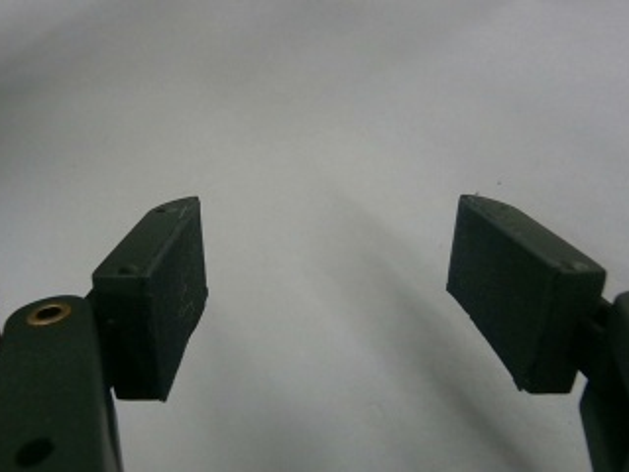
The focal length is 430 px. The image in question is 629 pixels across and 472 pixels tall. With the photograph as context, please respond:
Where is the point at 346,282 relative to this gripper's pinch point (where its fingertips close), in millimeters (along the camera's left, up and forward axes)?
(-7, -10, 40)

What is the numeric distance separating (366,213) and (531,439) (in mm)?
88

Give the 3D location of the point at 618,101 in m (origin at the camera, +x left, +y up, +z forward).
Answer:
(-0.109, 0.048, 0.156)

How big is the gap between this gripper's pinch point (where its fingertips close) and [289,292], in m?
0.049

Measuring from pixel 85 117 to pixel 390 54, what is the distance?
17.5cm

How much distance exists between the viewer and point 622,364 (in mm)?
65

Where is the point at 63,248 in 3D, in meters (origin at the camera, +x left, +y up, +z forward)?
(0.120, -0.006, 0.199)

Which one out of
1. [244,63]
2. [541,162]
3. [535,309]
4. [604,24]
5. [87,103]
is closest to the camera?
[535,309]

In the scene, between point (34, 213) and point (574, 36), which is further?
point (34, 213)

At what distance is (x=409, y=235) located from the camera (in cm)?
15.5

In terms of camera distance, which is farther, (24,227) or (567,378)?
(24,227)

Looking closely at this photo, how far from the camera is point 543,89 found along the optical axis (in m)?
0.167

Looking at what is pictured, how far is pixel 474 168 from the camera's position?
0.523ft

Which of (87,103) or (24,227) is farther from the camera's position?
(87,103)

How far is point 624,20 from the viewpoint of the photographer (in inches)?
6.75

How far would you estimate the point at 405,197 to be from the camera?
162 mm

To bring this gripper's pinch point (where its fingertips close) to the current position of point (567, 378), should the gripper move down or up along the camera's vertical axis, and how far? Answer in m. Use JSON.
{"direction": "down", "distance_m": 0.020}

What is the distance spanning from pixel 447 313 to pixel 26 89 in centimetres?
29.9

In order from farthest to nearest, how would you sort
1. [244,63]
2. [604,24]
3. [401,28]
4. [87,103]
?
[87,103], [244,63], [401,28], [604,24]

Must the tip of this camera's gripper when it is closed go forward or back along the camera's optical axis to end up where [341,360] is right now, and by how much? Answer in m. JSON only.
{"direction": "forward", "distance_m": 0.028}

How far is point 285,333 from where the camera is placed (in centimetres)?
15.0

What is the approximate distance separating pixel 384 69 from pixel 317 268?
0.100 meters

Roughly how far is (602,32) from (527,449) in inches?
6.24

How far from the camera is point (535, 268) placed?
7.7 centimetres

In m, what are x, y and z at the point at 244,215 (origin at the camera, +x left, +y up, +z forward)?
(0.029, 0.009, 0.179)

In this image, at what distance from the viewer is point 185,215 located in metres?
0.092

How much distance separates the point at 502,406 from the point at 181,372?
10.6 centimetres
